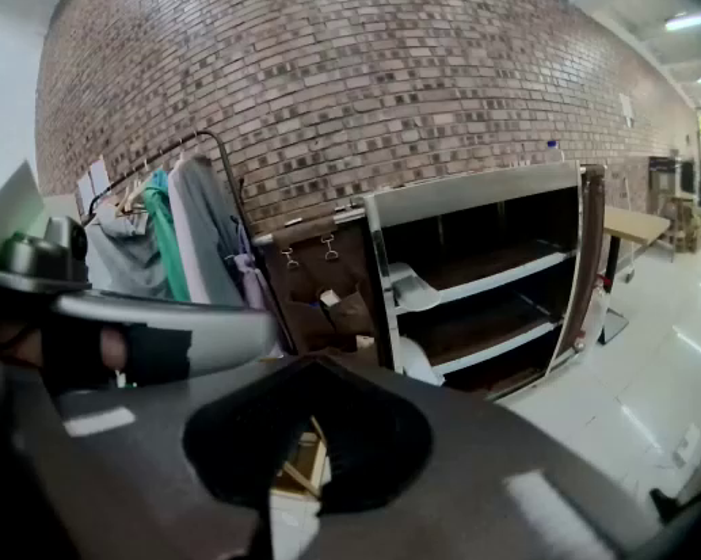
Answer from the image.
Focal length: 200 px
- Estimate how far from the lens the spot at pixel (351, 69) is. No need to be exact. Don't use digits.
- six hundred fifty-nine millimetres
- How big is the depth gap between the spot at pixel (402, 107) and the spot at pixel (170, 365)? No need to be exact. Don't use digits.
- six hundred ninety-four millimetres
- How far off is the spot at pixel (330, 124) from whoever took this picture? No need to be exact. Don't use digits.
- seven hundred sixty-three millimetres
- Find how much deeper the spot at pixel (463, 172) is than the spot at pixel (320, 280) in this image. No need to be exact. Don't use digits.
- three hundred fifty-seven millimetres
- From this vantage point, how far off is the spot at pixel (487, 347)? No need to be exact. Don't use digits.
- seven hundred eleven millimetres
- Estimate the real-world distance between the spot at pixel (330, 124) and the spot at pixel (402, 107). No need to be exact. Don't use digits.
- three hundred forty-nine millimetres
